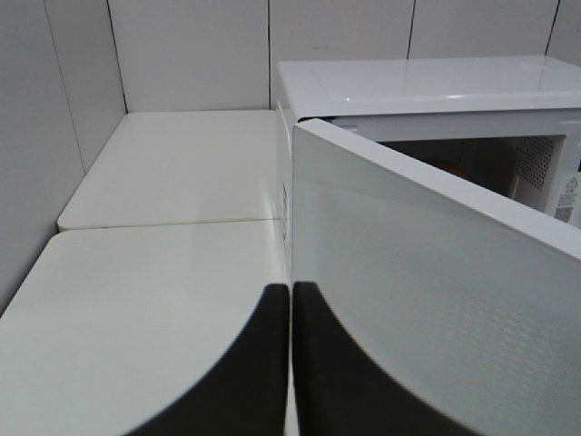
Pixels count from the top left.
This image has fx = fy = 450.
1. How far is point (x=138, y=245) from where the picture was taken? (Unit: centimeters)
67.6 centimeters
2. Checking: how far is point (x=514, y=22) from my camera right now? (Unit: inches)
43.3 inches
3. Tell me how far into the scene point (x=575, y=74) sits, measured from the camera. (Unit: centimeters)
58.3 centimeters
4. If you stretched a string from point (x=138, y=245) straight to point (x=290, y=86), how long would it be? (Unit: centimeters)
33.6 centimeters
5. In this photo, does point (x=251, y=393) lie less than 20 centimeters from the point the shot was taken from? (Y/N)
Y
